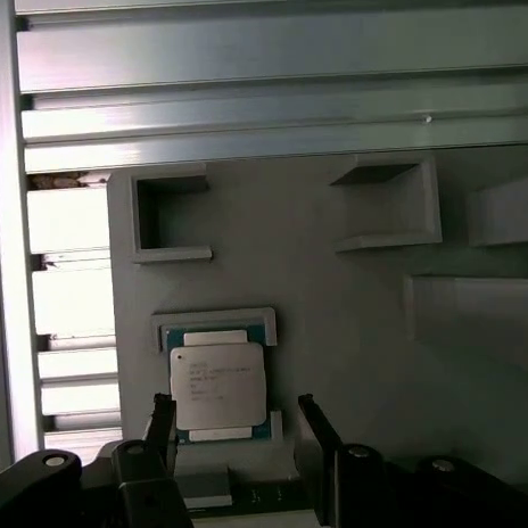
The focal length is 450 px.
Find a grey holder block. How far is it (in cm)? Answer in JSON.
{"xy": [389, 189], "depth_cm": 21.3}
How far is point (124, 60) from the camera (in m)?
0.223
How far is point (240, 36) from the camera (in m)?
0.224
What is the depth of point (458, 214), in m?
0.221
